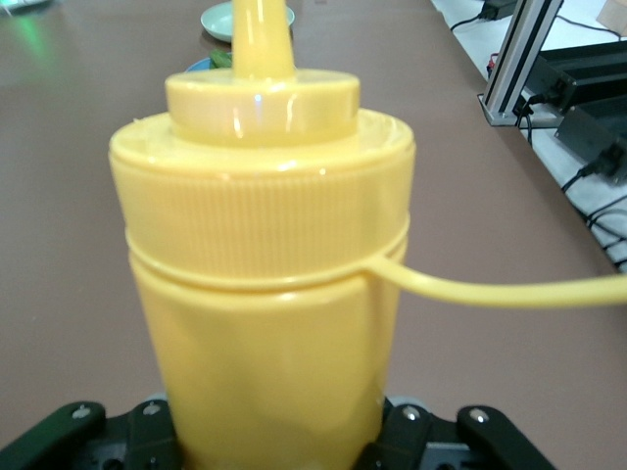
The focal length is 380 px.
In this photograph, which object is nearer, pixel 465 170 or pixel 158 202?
pixel 158 202

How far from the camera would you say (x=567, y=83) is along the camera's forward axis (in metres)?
0.593

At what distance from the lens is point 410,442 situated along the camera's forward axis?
0.098 m

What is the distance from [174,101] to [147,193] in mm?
19

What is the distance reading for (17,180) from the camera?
0.490 m

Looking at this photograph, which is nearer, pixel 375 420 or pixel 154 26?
pixel 375 420

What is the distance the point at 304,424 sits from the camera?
8.7cm

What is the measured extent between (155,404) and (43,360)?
0.299 m

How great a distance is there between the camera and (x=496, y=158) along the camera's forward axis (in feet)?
1.756

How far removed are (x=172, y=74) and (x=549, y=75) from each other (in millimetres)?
648

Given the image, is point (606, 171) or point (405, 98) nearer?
point (606, 171)

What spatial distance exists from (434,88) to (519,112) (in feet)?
0.475

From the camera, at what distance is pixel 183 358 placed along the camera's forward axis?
8.0 cm

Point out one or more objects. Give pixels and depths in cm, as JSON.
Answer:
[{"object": "bottle", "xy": [265, 295], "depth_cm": 7.1}]

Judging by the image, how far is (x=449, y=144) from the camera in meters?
0.554

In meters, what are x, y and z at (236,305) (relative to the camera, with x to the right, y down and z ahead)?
(-0.015, 0.013, 0.070)

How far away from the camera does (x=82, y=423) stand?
0.322 ft

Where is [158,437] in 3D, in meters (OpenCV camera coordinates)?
(-0.041, 0.052, 0.097)
